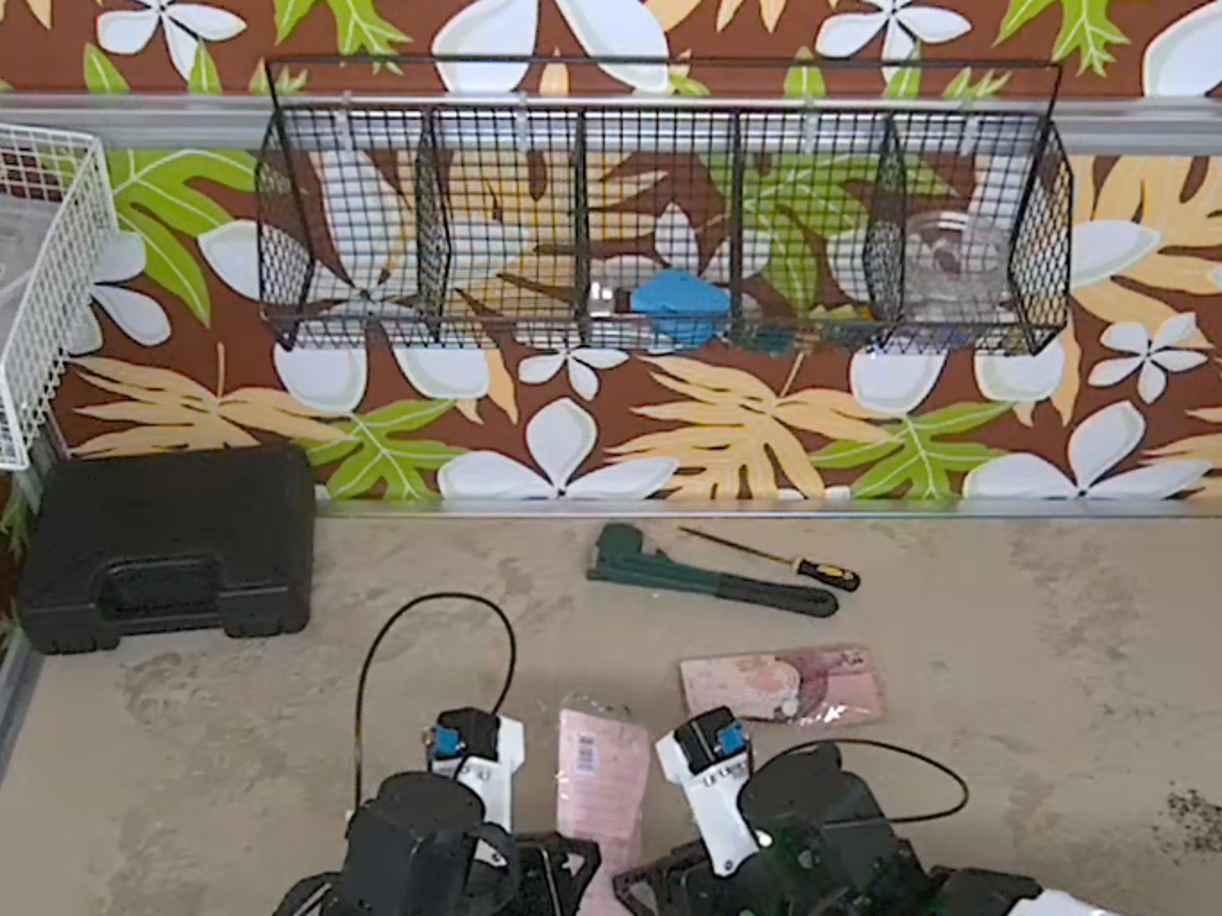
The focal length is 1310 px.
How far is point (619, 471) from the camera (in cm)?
124.7
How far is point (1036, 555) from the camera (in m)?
1.21
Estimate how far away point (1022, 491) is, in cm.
126.9
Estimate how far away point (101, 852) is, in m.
1.01
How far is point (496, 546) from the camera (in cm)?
121.2
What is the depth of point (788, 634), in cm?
115.4
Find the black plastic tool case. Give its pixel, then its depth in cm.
(145, 541), 119.6 cm
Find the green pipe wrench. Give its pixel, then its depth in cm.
(619, 553), 118.2 cm
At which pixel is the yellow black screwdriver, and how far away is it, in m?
(823, 573), 1.172 m
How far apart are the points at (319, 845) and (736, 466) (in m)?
0.53
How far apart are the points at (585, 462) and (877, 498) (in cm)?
28.4
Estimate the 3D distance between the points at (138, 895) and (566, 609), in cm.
42.1
